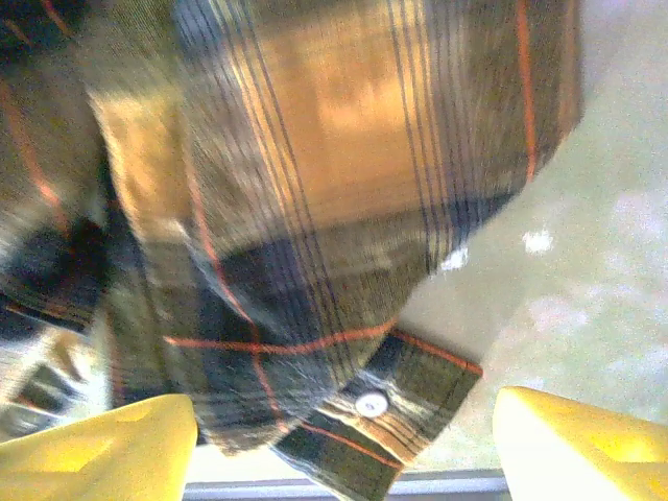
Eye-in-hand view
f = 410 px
Measured at the fingertips, my distance to the buttoned cuff is 3.4 inches.
